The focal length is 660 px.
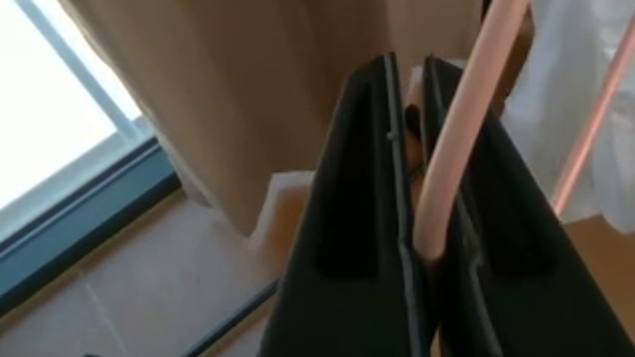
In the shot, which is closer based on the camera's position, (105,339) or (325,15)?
(325,15)

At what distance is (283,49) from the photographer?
94.6 cm

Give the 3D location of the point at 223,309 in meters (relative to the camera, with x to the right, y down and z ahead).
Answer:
(-0.168, 0.233, 1.225)

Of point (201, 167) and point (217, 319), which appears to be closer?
point (201, 167)

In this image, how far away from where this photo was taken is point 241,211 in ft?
3.849

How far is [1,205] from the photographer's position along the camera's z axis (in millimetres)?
1277

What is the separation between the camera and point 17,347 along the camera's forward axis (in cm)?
125.6

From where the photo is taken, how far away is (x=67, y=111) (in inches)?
47.66

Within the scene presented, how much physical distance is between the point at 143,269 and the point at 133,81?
1.886ft

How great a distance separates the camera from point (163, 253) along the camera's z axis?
1.298 meters

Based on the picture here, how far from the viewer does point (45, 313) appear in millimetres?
1280

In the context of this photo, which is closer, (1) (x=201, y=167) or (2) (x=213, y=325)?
(1) (x=201, y=167)

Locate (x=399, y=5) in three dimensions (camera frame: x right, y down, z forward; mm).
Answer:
(130, -276, 1010)

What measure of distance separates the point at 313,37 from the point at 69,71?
1.401 ft

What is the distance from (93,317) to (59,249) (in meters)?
0.142

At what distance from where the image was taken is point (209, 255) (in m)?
1.283

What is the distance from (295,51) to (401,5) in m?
0.188

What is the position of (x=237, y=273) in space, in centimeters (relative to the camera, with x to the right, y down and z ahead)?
(-14.8, 17.3, 125.5)

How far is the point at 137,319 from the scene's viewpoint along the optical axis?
4.083 ft

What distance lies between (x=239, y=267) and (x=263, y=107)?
1.126 ft

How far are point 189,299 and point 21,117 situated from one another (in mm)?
438
